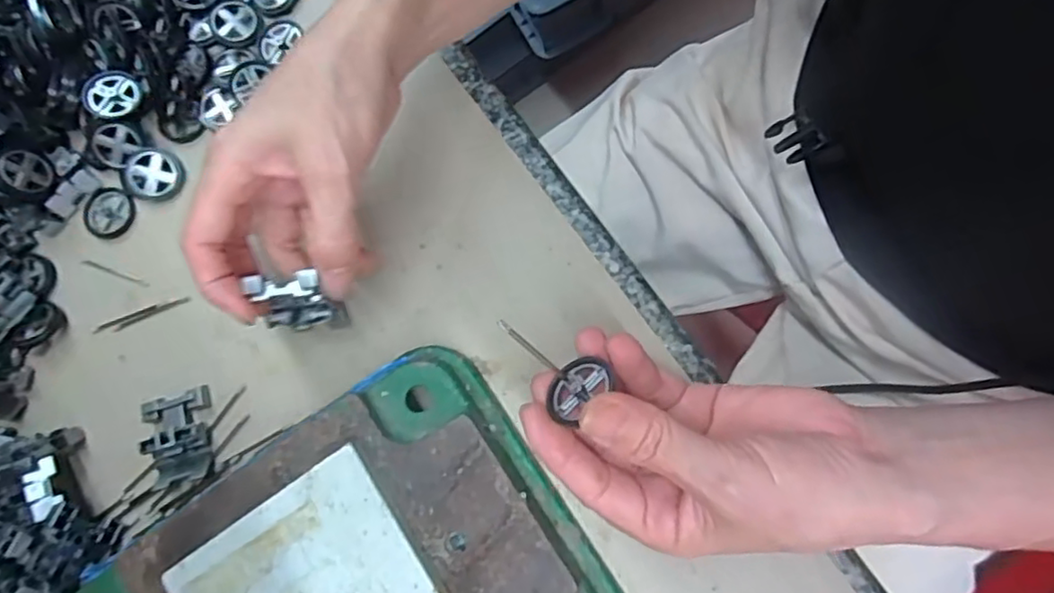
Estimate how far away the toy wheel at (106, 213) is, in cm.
35.5
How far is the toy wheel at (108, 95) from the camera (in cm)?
34.3
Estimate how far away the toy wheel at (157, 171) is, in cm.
35.2
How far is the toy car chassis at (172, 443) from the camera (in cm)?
32.0
